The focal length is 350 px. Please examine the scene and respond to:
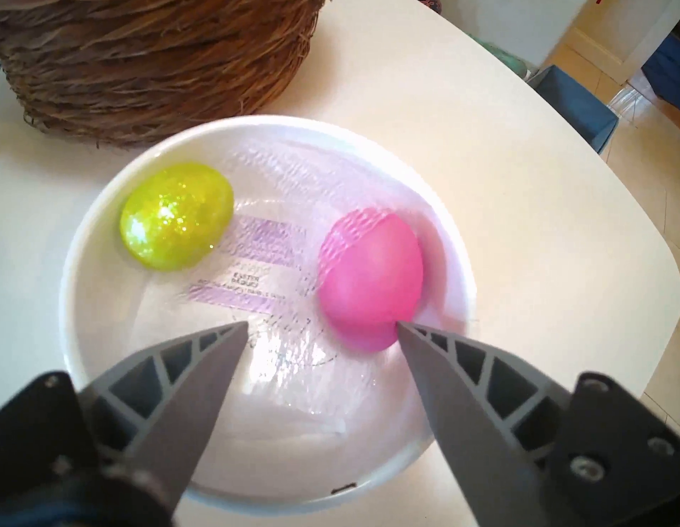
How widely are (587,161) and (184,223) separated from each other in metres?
0.29

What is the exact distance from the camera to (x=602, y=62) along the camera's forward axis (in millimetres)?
1868

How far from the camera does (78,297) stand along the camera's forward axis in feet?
0.32

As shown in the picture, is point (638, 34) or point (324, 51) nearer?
point (324, 51)

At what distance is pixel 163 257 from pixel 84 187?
0.325 feet

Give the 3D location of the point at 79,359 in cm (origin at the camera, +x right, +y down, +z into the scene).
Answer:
(-7.5, 2.9, 9.0)

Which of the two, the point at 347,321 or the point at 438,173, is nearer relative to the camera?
the point at 347,321

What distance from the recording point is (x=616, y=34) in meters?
1.68

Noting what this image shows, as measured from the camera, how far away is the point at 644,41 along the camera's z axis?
160.8 cm

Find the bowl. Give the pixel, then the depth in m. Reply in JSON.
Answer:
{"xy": [72, 292], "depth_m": 0.096}

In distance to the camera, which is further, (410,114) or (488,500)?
(410,114)

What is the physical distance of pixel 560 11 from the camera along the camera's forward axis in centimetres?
96.5

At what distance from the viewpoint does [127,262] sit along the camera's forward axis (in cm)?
12.2

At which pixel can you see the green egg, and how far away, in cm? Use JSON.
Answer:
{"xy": [176, 224], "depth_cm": 11.2}

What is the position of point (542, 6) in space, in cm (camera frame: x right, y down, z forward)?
(69.8, -85.5, 98.2)

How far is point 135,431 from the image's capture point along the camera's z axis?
0.204ft

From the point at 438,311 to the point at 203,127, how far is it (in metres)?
0.12

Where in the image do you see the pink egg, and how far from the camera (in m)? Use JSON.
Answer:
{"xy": [372, 277], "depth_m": 0.125}

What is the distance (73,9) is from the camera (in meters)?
0.09

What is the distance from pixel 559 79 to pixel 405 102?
4.394ft
